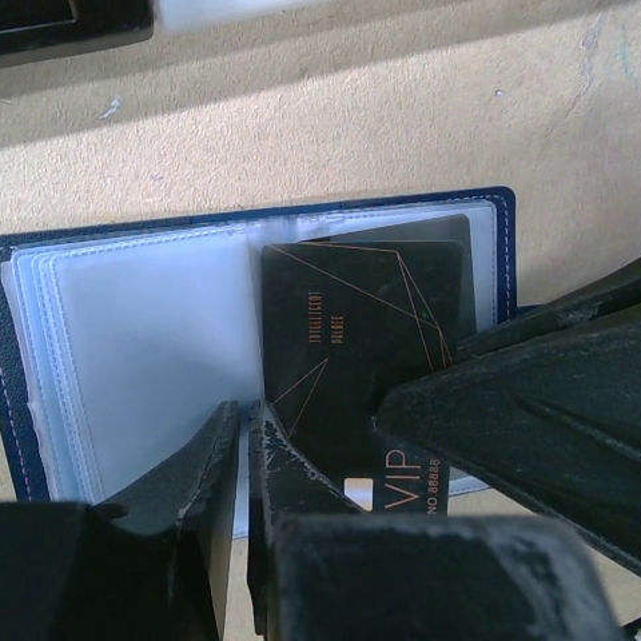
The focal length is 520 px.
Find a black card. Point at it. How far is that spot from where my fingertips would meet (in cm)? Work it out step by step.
Where the fingertips would meet: at (243, 412), depth ≈ 14.8 cm
Black card: at (359, 314), depth ≈ 14.7 cm
Forward = object depth - fingertip depth = 14.7 - 14.8 = -0.1 cm
Right of the fingertips ≈ 3.3 cm
Down from the fingertips ≈ -2.8 cm
Distance = √(forward² + right² + down²) = √((-0.1)² + 3.3² + (-2.8)²) = 4.3 cm
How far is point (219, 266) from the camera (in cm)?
14.4
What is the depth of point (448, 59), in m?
0.155
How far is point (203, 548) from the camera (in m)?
0.069
